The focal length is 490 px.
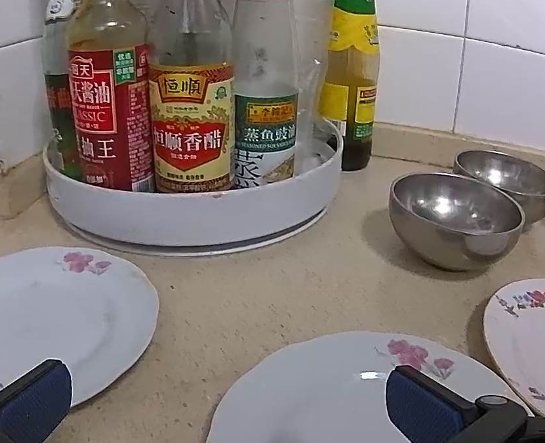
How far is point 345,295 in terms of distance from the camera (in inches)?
14.09

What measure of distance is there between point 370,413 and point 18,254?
0.955ft

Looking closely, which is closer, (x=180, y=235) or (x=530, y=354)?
(x=530, y=354)

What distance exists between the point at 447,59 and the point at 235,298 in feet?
1.361

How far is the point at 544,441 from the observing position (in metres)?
0.080

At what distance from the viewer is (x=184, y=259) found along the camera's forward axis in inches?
15.38

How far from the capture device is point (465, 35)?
1.775 feet

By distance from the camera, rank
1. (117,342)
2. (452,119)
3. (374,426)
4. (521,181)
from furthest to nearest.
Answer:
(452,119)
(521,181)
(117,342)
(374,426)

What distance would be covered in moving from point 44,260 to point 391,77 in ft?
1.496

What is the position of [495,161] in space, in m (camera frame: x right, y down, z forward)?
(0.247, -0.068, 0.501)

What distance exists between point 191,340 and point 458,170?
31.4cm

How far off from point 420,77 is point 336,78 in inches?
5.20

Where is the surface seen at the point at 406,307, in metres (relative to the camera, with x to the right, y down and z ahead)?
(0.099, 0.062, 0.346)

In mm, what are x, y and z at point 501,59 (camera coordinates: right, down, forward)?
(288, -205, 542)

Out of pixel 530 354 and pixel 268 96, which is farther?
pixel 268 96

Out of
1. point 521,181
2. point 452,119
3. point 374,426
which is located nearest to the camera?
point 374,426

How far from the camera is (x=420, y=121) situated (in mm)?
605

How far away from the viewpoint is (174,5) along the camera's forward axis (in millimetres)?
314

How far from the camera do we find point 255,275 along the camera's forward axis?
37.7 centimetres

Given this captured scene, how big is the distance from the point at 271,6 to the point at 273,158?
0.409 ft

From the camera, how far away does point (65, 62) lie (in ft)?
1.226

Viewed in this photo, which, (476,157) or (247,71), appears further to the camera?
(476,157)

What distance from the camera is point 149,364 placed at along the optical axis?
283 millimetres
